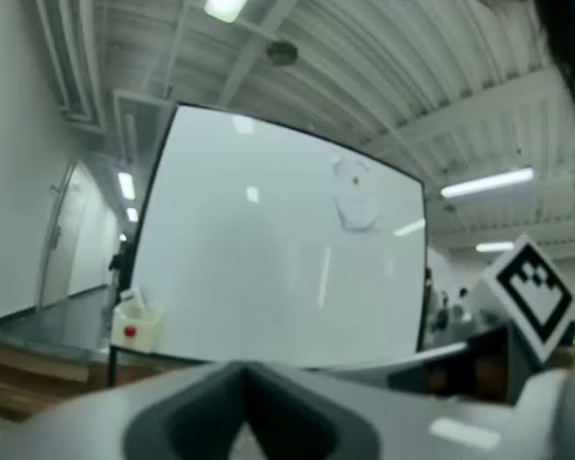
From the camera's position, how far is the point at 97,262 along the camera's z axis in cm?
364.0

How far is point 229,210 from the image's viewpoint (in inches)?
26.51

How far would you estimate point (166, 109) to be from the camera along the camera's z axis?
5.894 ft

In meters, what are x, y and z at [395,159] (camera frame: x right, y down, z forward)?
(1.456, -0.946, 2.764)

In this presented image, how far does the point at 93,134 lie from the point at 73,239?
5.450 ft

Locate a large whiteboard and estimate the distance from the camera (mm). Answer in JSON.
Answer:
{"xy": [269, 251], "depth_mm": 689}

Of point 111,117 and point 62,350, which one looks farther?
point 111,117

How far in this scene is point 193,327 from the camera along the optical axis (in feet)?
1.786

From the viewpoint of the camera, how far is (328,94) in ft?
6.467

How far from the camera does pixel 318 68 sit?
1.441 m

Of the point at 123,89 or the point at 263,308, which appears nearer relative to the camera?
the point at 263,308

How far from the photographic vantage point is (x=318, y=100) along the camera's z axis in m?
2.057

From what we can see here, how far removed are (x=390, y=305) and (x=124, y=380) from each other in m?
1.870

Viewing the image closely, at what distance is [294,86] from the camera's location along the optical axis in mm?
1900

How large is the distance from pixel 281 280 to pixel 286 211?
23.8cm

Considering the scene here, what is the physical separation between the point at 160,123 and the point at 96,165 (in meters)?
1.847

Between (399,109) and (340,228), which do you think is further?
(399,109)

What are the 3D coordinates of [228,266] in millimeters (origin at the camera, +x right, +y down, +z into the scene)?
(-181, 112, 628)
